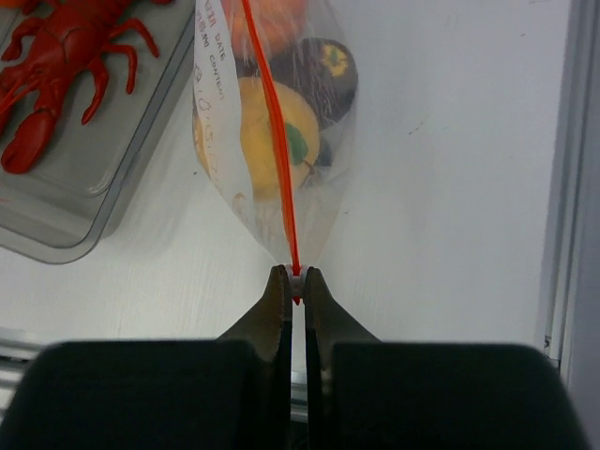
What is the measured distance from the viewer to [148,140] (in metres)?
0.42

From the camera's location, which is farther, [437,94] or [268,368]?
[437,94]

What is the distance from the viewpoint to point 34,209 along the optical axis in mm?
411

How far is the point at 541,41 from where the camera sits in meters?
0.45

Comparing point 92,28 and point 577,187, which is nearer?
point 92,28

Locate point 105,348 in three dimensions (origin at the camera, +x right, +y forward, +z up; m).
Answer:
(-0.019, 0.034, -0.011)

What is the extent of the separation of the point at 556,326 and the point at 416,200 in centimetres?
23.3

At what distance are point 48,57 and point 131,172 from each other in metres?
0.14

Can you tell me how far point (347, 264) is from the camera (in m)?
0.42

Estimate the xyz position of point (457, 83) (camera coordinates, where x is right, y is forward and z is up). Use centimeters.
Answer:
(18.6, 44.0, 17.6)

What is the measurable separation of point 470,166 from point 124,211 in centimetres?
40.6

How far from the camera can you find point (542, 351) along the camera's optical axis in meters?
0.43

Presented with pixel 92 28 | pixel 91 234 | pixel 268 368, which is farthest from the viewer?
pixel 92 28

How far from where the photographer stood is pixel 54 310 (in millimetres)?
406

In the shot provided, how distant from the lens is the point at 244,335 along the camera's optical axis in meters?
0.08

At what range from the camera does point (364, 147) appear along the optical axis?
431mm

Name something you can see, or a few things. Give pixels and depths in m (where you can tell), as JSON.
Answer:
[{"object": "metal rail", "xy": [574, 169], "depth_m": 0.449}, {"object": "yellow fruit", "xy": [266, 132]}, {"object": "dark plum", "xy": [324, 66]}]

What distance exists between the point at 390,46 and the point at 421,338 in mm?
348
